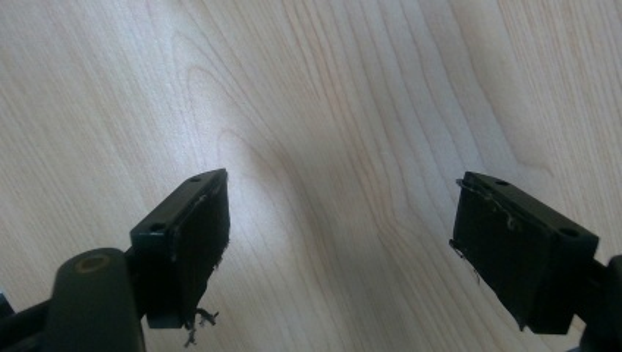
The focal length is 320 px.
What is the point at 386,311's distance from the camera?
156mm

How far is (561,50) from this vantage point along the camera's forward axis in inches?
5.53

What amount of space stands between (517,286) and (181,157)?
0.130 metres

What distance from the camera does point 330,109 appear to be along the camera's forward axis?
14.1 centimetres

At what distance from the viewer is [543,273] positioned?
68 mm

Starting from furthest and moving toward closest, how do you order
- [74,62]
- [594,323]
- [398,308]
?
1. [398,308]
2. [74,62]
3. [594,323]

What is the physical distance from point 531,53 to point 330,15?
91 millimetres

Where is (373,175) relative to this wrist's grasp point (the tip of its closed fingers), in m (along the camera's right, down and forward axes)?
(0.020, -0.007, 0.034)

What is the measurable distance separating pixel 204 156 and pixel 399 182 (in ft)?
0.292

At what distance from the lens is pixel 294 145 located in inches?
5.62

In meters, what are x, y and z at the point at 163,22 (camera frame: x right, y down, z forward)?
(-0.062, -0.064, 0.133)

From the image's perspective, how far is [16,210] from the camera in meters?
0.142

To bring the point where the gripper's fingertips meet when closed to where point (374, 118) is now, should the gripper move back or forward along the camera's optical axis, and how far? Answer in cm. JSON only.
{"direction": "forward", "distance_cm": 3.0}

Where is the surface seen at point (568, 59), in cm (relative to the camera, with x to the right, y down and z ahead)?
(11.5, -5.2, 14.1)

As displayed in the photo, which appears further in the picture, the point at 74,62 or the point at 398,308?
the point at 398,308

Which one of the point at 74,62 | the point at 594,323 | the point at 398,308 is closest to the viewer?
the point at 594,323

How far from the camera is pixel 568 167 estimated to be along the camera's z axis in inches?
5.86

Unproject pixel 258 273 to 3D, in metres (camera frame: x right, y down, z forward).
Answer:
(-0.024, 0.046, 0.151)

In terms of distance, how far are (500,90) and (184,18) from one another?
0.464 ft

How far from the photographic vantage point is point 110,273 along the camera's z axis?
2.40 inches

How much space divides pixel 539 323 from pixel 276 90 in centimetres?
11.8

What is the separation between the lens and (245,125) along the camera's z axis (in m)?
0.141

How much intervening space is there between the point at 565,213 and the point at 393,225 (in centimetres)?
8.4

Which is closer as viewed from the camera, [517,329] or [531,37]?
[531,37]

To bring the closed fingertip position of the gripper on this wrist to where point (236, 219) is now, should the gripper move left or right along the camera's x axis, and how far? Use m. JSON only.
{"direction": "left", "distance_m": 0.043}

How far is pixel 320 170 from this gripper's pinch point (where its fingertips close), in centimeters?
3.4
